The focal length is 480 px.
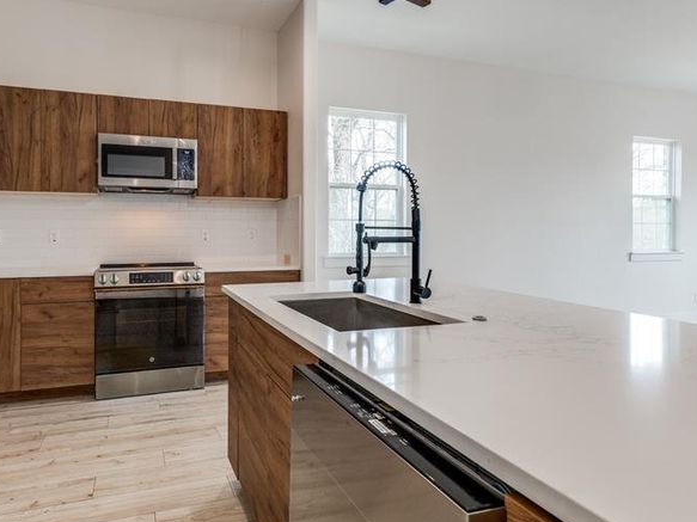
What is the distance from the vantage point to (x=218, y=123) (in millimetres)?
3714

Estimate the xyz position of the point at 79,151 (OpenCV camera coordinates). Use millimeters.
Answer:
(-1981, -809, 3264)

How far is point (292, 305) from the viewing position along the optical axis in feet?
6.27

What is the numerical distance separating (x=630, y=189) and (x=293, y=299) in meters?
6.02

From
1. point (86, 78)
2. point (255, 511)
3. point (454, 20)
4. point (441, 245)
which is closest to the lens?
point (255, 511)

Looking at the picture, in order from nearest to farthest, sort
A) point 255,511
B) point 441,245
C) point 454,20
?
point 255,511, point 454,20, point 441,245

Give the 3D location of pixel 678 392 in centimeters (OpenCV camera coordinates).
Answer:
(54, 22, 87)

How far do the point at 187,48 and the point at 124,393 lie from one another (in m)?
2.87

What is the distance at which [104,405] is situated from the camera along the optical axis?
3.13 meters

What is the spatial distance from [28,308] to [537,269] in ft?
17.0

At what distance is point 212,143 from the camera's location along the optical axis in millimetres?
3700

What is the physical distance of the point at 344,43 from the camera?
4650 millimetres

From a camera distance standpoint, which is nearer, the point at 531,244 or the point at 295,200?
the point at 295,200

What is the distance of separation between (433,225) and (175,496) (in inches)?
150

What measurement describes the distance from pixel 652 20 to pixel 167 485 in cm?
517

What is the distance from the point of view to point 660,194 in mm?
6873

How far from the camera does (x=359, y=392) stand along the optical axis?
1.01m

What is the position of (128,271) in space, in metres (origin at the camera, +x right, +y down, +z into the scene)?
(-1.58, 0.08, 3.26)

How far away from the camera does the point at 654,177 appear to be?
683 cm

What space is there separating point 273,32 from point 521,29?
7.40 feet

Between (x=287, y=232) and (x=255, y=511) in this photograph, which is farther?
(x=287, y=232)

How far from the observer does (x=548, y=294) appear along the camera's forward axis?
592cm
